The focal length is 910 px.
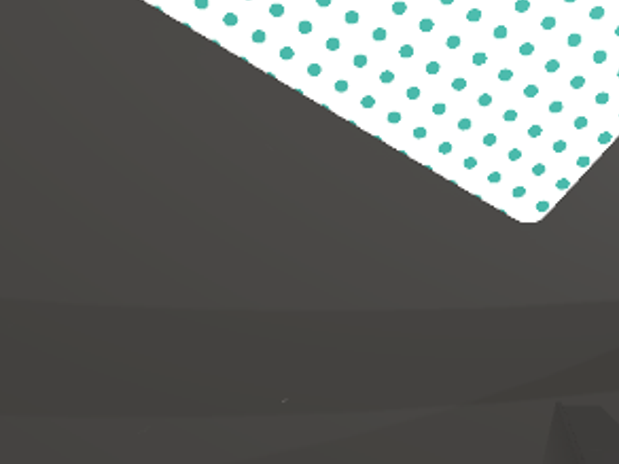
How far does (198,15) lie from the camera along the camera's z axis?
0.492 meters

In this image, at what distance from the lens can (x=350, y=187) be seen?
0.558m

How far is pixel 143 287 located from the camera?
1.949ft

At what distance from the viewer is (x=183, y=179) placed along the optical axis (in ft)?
1.806
